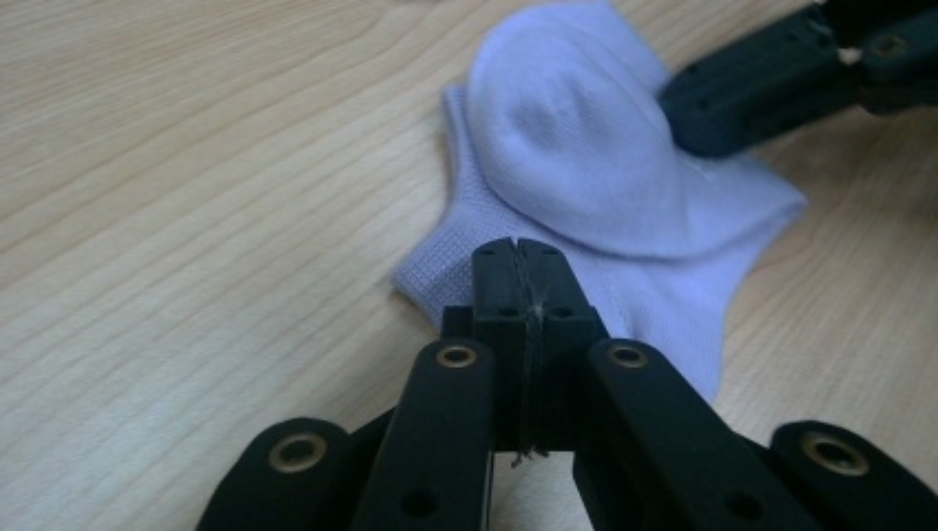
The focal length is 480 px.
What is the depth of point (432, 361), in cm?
6.8
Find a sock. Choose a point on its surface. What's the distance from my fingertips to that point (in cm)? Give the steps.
Where the fingertips would meet: at (510, 297), depth ~ 11.4 cm
Sock: at (574, 175), depth ~ 10.6 cm
Ahead = object depth - fingertip depth = 10.6 - 11.4 = -0.8 cm
Right of the fingertips ~ 1.4 cm
Down from the fingertips ~ -2.7 cm
Total distance = sqrt(ahead**2 + right**2 + down**2) = sqrt((-0.8)**2 + 1.4**2 + (-2.7)**2) = 3.1 cm
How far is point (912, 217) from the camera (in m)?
0.149
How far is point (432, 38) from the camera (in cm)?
15.4
